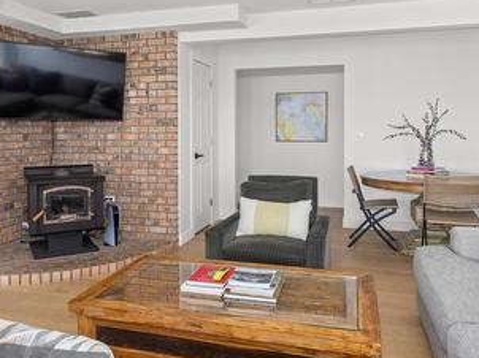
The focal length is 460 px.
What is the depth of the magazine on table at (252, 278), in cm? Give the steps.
Edge pixels: (229, 276), (279, 279)
Physical span ≈ 25.4 cm
Span in the image = sqrt((279 - 229)^2 + (279 - 276)^2) = 50 px
Distance from the camera = focal length * physical span / span in the image = 460 * 25.4 / 50 = 233.7 cm
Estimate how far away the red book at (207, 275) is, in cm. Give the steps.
Edge pixels: (186, 280), (233, 268)
Physical span ≈ 25.7 cm
Span in the image = sqrt((233 - 186)^2 + (280 - 268)^2) = 49 px
Distance from the camera = focal length * physical span / span in the image = 460 * 25.7 / 49 = 241.3 cm
